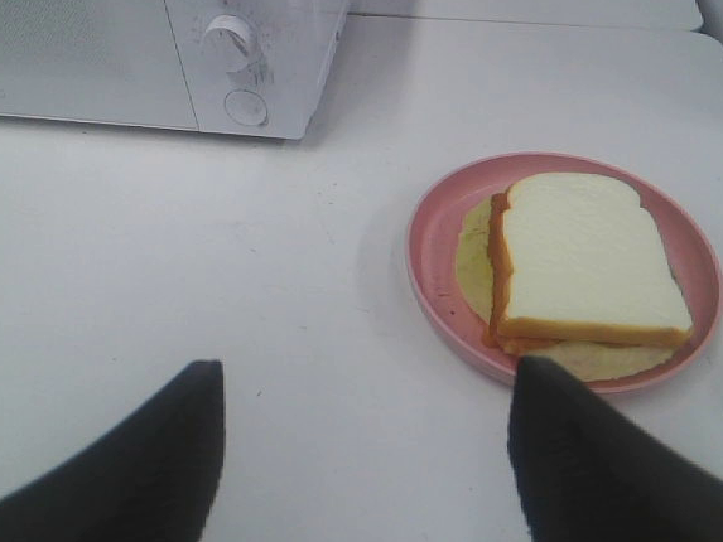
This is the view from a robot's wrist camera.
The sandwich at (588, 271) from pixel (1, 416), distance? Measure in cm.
37.1

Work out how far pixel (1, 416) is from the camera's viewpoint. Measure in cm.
39.6

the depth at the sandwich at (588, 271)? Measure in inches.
15.4

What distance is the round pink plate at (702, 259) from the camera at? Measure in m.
0.434

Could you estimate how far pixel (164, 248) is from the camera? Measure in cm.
48.2

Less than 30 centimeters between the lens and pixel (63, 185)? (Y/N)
N

